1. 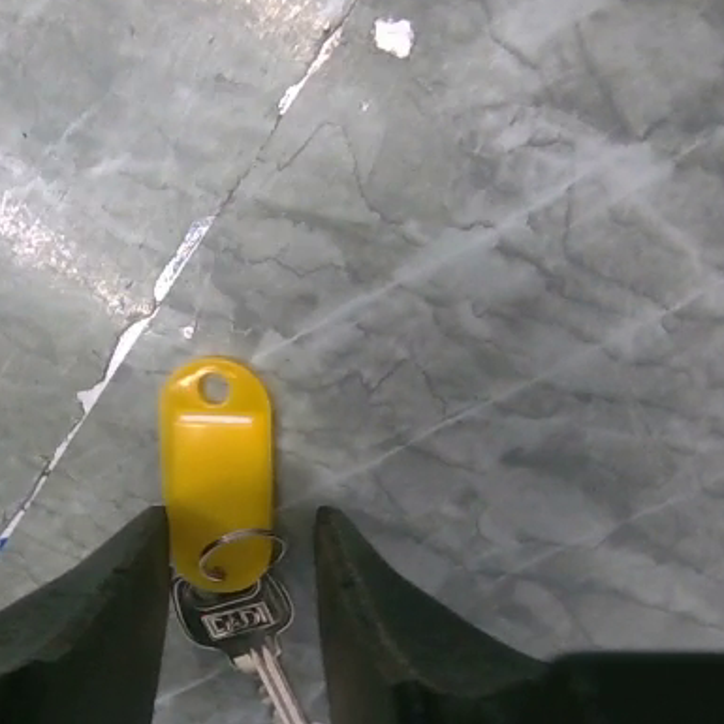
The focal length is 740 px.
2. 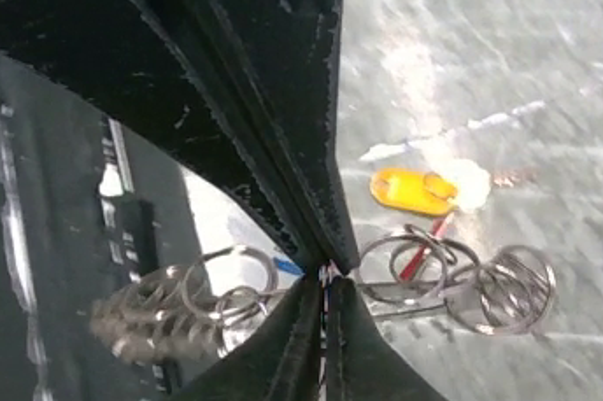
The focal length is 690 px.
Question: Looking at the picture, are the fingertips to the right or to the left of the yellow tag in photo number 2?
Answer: Left

